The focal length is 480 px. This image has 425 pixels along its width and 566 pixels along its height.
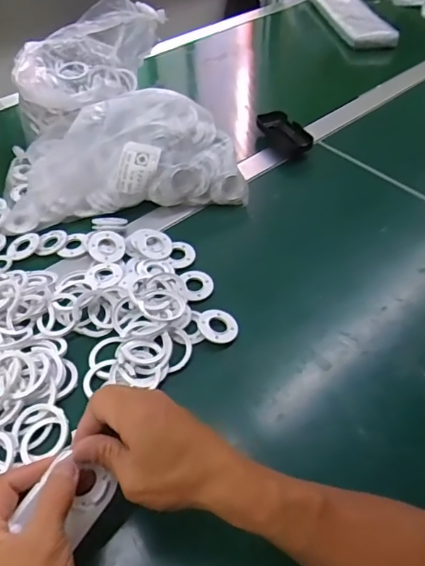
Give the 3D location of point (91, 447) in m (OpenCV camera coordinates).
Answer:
(-0.090, 0.122, 0.360)

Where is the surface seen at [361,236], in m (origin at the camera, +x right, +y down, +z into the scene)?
(0.198, -0.062, 0.639)

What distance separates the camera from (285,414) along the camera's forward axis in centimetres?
47.6

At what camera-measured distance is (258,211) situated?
2.192 ft

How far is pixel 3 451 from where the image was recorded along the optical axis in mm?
437

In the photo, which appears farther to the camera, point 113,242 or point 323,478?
point 113,242

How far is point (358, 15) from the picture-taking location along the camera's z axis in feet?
3.670

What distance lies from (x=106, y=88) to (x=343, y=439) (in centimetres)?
57.9

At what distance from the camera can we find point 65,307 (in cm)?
52.6

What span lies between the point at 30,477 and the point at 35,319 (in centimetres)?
20.8

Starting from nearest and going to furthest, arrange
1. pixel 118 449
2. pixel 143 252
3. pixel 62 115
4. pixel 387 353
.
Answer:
pixel 118 449 → pixel 387 353 → pixel 143 252 → pixel 62 115

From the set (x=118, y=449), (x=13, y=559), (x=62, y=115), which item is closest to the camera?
(x=13, y=559)

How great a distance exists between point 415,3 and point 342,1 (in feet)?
0.677

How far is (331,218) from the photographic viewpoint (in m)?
0.659

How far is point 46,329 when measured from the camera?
52.0 centimetres

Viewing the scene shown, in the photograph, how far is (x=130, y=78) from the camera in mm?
751

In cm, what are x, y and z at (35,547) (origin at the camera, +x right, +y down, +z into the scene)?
(-11.5, 17.1, 31.6)

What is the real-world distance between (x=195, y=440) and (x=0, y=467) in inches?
7.82

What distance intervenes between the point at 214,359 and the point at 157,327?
0.069 m

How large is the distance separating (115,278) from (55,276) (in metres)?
0.073

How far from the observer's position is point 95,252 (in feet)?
1.914

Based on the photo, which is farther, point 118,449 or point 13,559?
point 118,449

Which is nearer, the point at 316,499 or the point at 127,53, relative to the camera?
the point at 316,499
